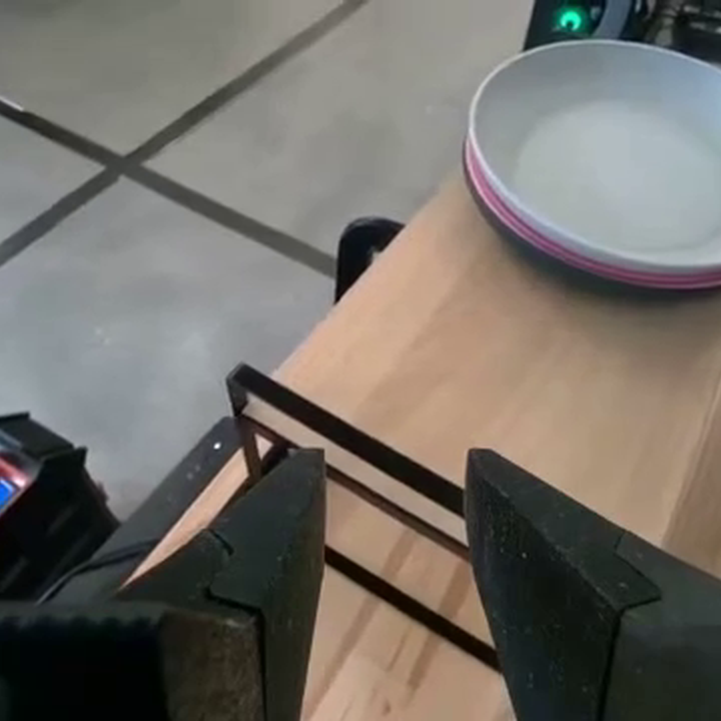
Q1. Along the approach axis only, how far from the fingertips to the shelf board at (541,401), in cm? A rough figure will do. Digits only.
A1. 20

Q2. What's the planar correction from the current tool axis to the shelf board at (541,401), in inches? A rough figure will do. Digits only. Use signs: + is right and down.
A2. (3, 3)

